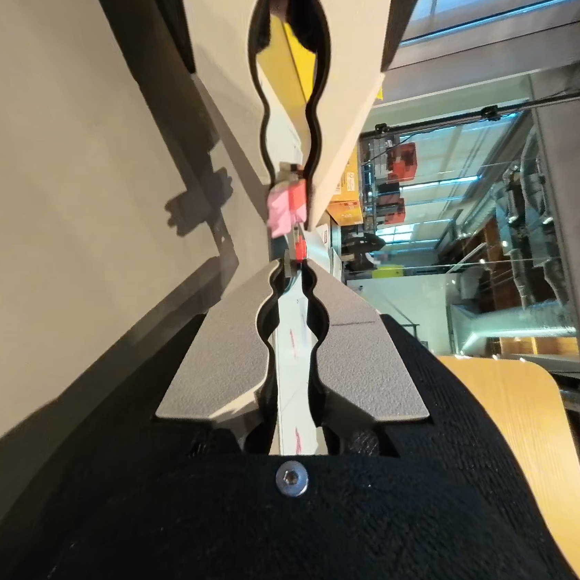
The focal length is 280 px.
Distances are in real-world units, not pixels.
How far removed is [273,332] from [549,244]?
4075 mm

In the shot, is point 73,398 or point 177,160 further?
point 177,160

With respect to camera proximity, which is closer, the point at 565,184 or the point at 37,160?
the point at 37,160

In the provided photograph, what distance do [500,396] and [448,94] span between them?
3664mm

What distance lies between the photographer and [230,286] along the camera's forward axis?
0.535ft

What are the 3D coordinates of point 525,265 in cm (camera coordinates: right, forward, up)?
(328.6, 380.7, 36.0)

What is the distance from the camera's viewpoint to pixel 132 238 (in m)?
0.099

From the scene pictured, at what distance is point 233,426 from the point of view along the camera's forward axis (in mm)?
68

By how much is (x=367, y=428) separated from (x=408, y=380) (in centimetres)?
1.8

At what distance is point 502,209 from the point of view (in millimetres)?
4067

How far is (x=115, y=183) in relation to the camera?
9.3 cm

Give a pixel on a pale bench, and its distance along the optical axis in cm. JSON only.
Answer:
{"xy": [54, 136], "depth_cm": 7.6}

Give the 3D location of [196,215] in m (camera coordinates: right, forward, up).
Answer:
(-0.046, 0.135, 0.037)

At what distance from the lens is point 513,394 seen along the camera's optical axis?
465mm

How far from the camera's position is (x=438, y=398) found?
0.068m

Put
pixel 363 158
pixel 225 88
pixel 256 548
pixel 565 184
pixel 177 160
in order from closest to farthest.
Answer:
pixel 256 548, pixel 225 88, pixel 177 160, pixel 565 184, pixel 363 158

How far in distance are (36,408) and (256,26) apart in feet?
0.428

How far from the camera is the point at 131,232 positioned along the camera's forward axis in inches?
3.89
